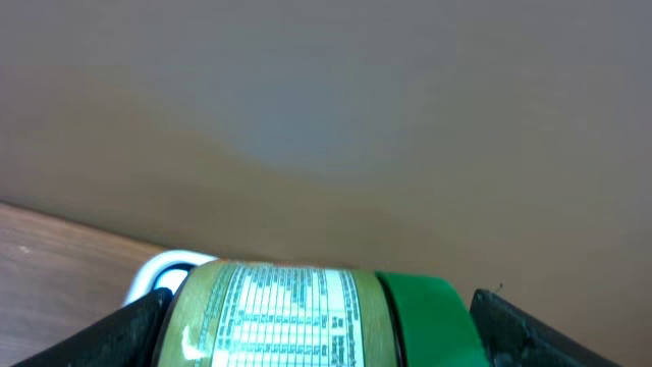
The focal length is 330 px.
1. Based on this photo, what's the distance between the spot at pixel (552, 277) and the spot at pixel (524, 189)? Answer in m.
Approximately 0.126 m.
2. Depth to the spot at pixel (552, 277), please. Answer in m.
Approximately 0.308 m.
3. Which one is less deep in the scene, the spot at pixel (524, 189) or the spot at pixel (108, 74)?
The spot at pixel (108, 74).
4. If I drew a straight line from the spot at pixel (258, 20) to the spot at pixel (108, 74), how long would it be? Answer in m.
Approximately 0.107 m.
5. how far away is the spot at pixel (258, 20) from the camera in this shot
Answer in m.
Approximately 0.181 m.
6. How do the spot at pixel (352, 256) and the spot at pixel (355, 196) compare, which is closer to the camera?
The spot at pixel (355, 196).
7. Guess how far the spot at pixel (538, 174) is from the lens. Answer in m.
Approximately 0.233 m.
